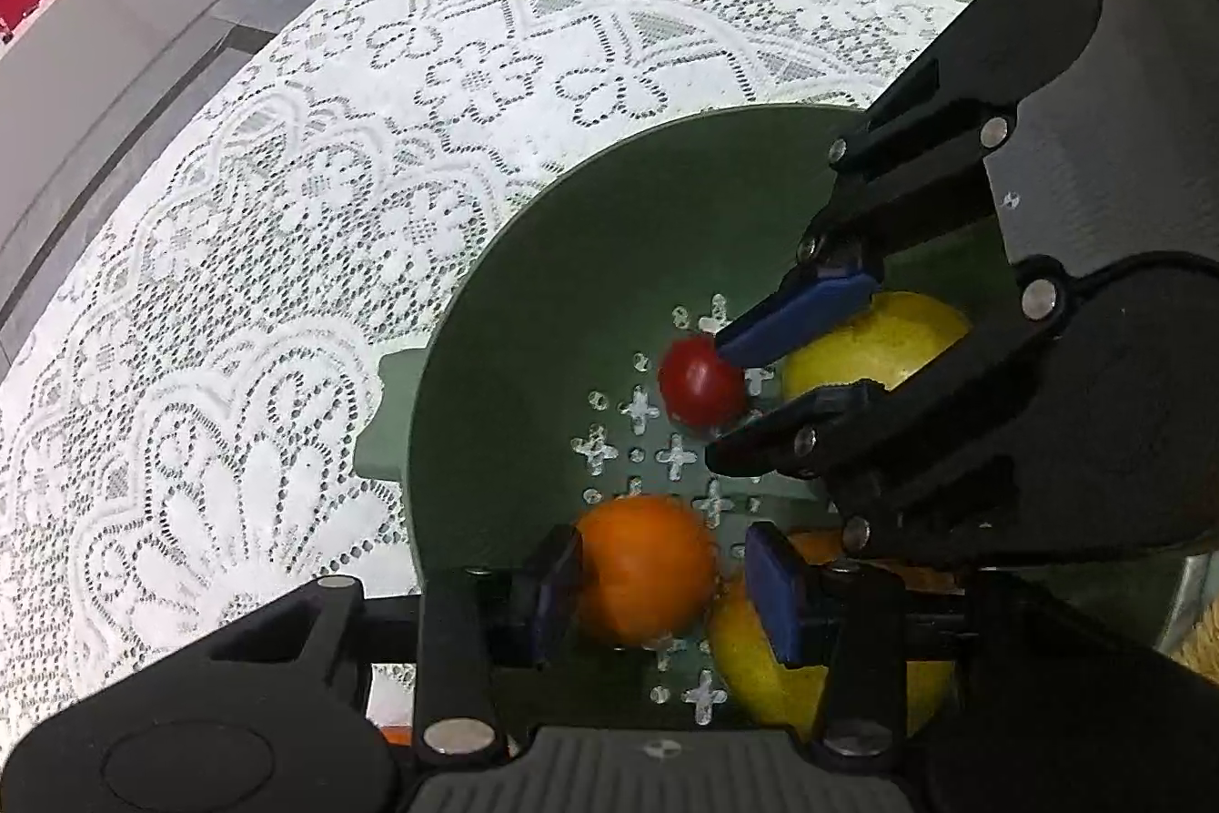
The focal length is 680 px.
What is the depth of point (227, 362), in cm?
25.8
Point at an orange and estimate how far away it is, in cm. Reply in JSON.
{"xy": [649, 564], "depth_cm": 14.7}
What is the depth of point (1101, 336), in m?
0.088
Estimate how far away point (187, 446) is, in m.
0.243
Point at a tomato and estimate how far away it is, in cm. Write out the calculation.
Position in the image: (700, 388)
Opposite edges: (660, 390), (742, 374)
Apparent size = √((742 − 660)² + (390 − 374)²) = 84 px
True size ≈ 2.7 cm
Depth = focal length × true size ÷ apparent size = 680 × 2.7 ÷ 84 = 21.9 cm
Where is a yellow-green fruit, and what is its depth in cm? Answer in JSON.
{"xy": [887, 342], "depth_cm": 17.3}
